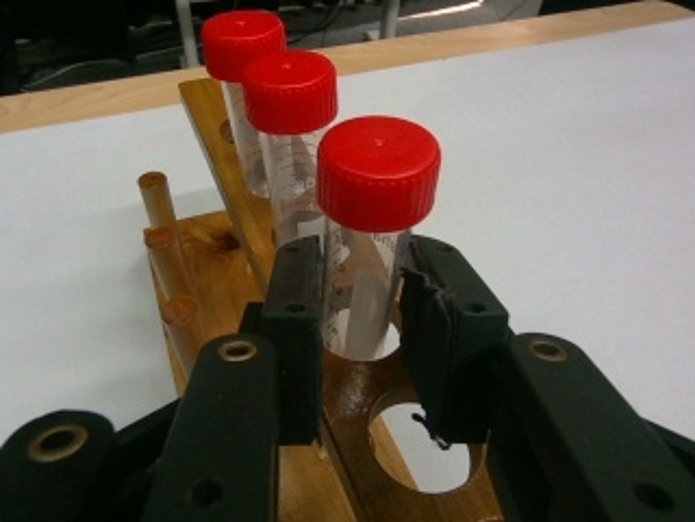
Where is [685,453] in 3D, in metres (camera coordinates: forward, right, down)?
(0.064, 0.044, 0.025)

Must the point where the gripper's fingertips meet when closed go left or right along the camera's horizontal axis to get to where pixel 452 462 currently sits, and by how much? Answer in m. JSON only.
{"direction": "right", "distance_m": 0.036}

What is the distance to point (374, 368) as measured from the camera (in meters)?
0.092

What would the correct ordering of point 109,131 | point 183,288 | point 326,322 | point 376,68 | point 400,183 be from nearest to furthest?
point 400,183, point 326,322, point 183,288, point 109,131, point 376,68

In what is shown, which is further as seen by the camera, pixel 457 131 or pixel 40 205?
pixel 457 131

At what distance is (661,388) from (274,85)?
205 millimetres

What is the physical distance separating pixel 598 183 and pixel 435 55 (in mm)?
234

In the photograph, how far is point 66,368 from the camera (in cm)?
19.0

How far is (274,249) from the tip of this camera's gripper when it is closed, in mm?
23

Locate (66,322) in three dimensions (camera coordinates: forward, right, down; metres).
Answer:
(0.205, -0.127, 0.028)

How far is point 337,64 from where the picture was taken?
0.440 metres

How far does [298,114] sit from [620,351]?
19.2 centimetres

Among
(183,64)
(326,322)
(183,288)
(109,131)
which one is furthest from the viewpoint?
(183,64)

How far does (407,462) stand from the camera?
175mm

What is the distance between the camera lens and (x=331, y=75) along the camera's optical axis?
9.9 centimetres

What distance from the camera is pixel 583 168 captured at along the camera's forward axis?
0.316m

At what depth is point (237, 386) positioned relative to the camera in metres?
0.061

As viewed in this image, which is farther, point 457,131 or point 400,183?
point 457,131

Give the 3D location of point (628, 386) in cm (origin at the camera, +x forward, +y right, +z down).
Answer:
(20.7, 11.9, 5.3)

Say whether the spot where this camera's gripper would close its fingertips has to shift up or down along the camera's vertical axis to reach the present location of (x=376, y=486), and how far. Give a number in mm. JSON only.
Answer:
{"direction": "down", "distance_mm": 30}

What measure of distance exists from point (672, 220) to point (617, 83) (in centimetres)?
17.5

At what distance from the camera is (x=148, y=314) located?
0.696 feet

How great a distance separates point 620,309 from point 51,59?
80.70 inches

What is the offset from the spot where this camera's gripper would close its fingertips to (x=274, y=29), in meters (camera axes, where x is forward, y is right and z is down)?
(0.002, -0.021, -0.065)

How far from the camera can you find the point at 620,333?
0.740 ft

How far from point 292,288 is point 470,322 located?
3.0 cm

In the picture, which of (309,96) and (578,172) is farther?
(578,172)
